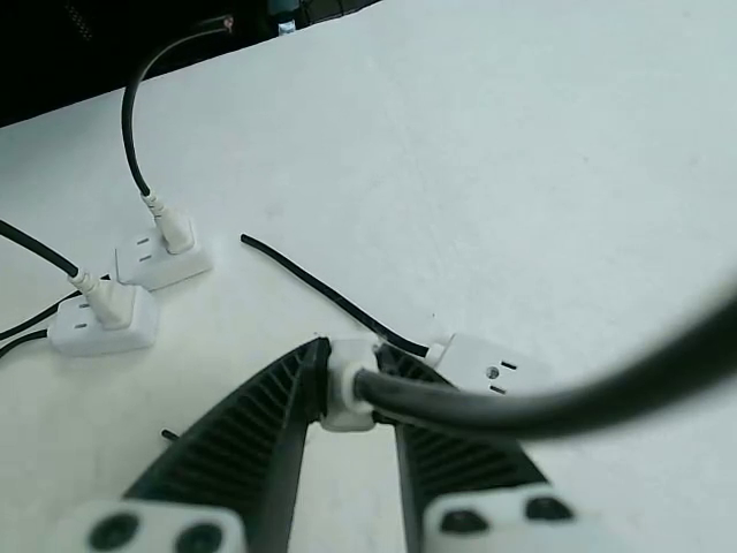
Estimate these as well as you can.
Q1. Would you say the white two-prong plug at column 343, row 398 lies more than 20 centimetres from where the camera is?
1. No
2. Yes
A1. 1.

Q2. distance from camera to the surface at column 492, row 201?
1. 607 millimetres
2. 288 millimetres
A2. 2.

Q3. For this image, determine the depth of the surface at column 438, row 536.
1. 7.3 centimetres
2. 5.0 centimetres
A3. 1.

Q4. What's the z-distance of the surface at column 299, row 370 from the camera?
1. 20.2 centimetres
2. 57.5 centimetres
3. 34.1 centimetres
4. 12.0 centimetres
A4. 4.

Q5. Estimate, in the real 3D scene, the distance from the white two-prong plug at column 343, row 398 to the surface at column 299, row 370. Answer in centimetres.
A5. 1.2 centimetres

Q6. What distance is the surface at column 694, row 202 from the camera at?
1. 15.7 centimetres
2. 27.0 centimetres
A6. 2.

